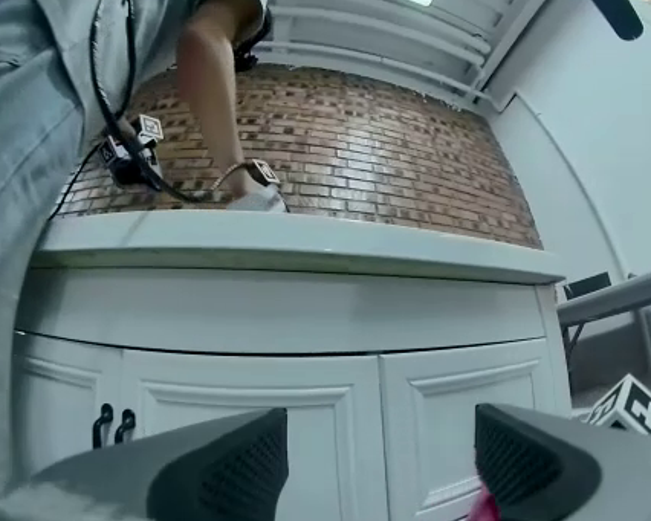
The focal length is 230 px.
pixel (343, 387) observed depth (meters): 0.22
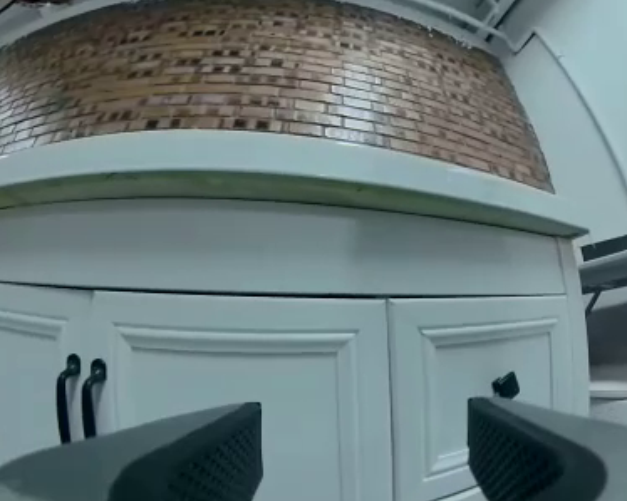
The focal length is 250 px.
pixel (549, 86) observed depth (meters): 0.96
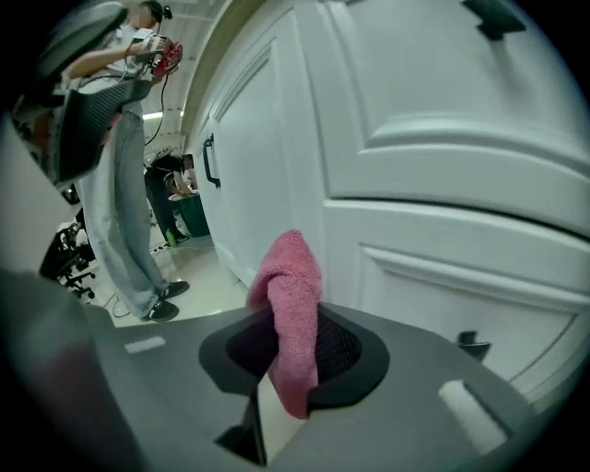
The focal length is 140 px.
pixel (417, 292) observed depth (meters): 0.08
